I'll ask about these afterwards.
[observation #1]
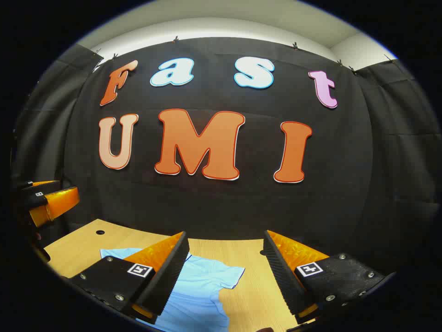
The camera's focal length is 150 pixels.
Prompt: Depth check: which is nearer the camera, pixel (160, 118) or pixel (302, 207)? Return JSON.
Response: {"estimate": "pixel (160, 118)"}

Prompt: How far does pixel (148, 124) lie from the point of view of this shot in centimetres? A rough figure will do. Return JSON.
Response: {"estimate_cm": 53}

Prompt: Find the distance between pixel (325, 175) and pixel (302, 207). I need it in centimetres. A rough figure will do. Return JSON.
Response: {"estimate_cm": 21}

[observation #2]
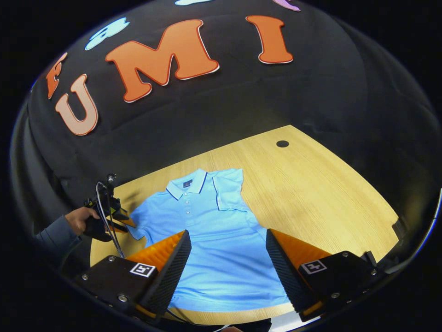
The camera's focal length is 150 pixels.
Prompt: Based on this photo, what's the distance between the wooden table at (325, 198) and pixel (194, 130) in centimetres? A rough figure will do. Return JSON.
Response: {"estimate_cm": 52}

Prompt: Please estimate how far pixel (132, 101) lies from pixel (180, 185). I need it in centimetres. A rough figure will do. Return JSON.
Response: {"estimate_cm": 39}

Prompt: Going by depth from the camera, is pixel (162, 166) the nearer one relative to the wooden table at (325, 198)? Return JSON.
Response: {"estimate": false}

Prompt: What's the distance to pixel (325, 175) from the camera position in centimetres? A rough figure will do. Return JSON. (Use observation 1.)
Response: {"estimate_cm": 59}

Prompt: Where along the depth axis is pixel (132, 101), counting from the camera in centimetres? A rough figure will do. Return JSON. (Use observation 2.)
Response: {"estimate_cm": 39}

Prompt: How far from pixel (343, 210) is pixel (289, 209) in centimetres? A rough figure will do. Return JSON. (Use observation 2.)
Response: {"estimate_cm": 16}

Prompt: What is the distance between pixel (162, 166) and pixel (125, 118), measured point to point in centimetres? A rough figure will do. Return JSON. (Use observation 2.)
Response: {"estimate_cm": 31}

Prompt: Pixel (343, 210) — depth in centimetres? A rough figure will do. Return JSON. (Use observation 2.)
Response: {"estimate_cm": 27}

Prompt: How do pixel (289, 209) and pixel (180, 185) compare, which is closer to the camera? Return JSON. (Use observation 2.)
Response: {"estimate": "pixel (289, 209)"}

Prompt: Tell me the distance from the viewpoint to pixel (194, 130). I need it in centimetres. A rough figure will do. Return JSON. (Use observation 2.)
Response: {"estimate_cm": 56}

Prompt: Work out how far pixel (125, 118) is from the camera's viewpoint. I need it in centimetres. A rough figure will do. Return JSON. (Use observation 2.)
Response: {"estimate_cm": 43}

